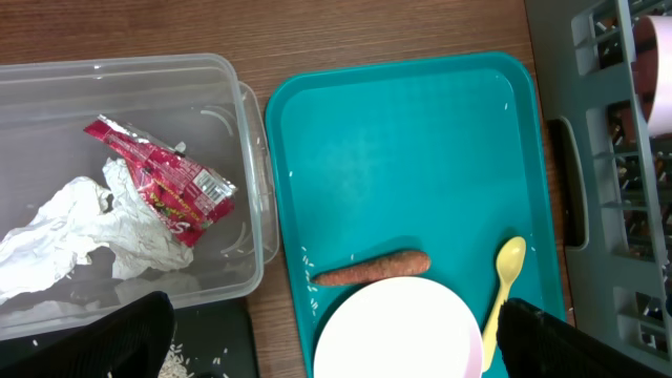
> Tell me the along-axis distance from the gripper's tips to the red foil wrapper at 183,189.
Something like 0.215 m.
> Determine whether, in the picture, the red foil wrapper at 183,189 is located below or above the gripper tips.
The red foil wrapper at 183,189 appears above the gripper tips in the picture.
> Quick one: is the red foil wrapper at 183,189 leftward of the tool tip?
yes
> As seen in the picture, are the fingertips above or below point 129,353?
In the picture, the fingertips are above point 129,353.
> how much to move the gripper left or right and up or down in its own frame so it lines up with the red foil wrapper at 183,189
It's 0.145 m to the left and 0.067 m down.
